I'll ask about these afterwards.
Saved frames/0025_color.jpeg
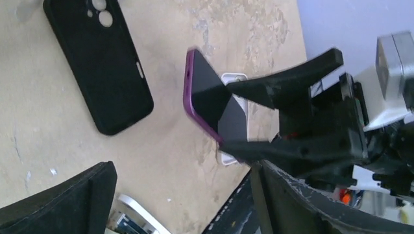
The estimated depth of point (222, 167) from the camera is 47.2 cm.
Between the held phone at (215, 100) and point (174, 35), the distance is 15.0 cm.
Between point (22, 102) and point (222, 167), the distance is 31.5 cm.
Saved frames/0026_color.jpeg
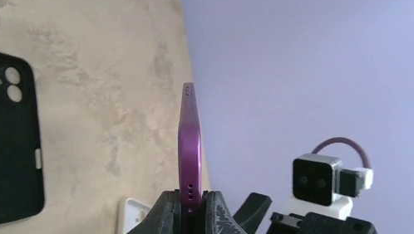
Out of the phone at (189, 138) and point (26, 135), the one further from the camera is point (26, 135).
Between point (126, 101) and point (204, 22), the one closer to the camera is point (126, 101).
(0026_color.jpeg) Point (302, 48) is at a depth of 75.7 cm.
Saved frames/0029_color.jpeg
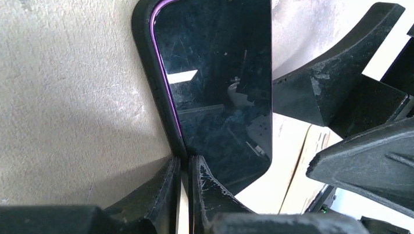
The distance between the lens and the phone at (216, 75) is 13.1 cm.
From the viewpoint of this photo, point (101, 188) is 11.8 cm away.
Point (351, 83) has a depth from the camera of 19.7 cm.
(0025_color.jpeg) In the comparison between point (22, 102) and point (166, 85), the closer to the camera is point (22, 102).
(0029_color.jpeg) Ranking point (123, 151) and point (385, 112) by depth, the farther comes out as point (385, 112).
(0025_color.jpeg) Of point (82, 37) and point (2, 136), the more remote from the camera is point (82, 37).
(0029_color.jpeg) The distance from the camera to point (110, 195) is 12.3 cm.
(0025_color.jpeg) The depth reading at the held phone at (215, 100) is 27.0 cm.
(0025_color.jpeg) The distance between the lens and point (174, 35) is 37.4 cm.
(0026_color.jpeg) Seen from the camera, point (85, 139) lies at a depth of 43.0 cm.
